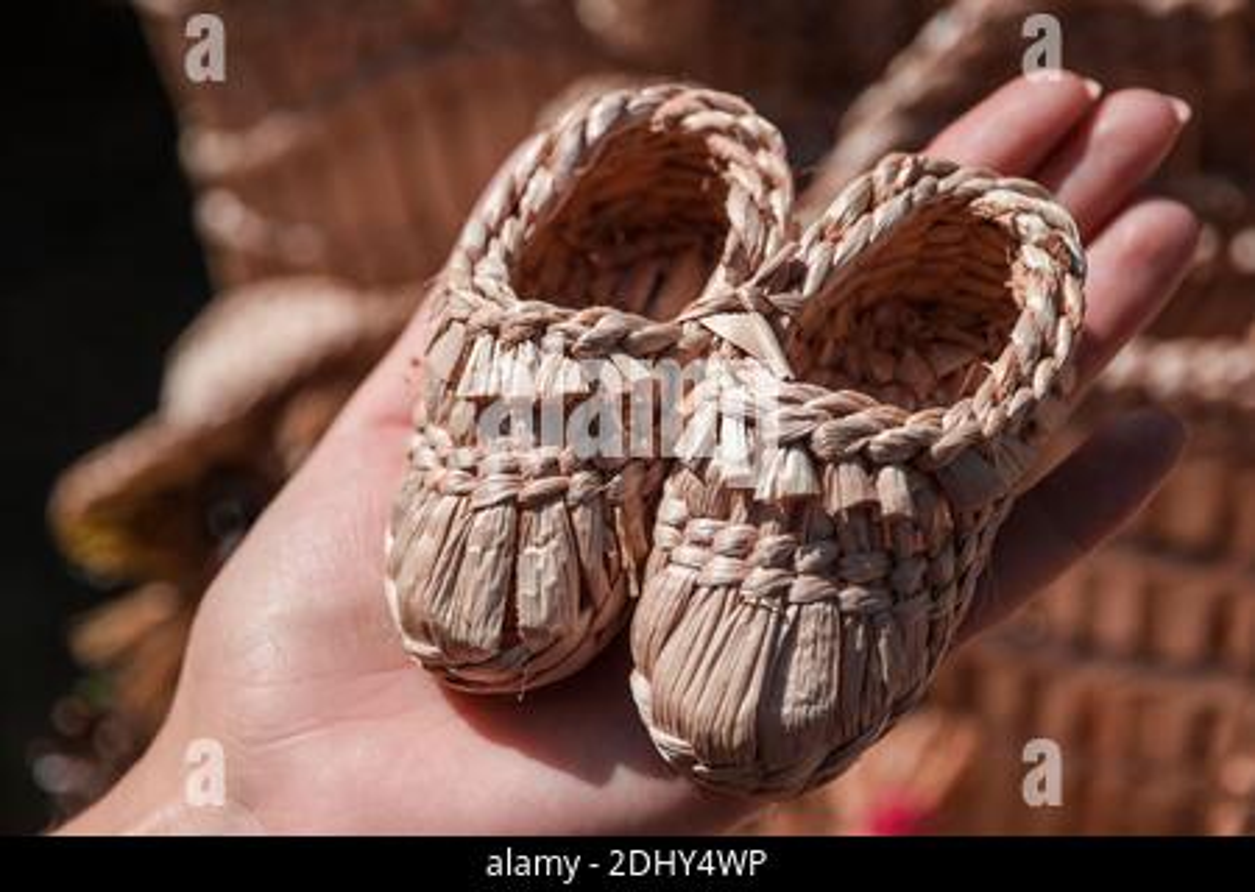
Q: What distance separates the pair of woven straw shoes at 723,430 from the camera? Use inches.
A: about 13.9 in
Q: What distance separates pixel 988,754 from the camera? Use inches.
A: about 19.0 in
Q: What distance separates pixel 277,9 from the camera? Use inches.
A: about 19.4 in
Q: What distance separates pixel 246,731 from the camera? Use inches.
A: about 15.1 in
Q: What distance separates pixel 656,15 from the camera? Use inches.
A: about 17.7 in
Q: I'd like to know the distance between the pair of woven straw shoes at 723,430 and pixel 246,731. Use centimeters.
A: about 8.6 cm
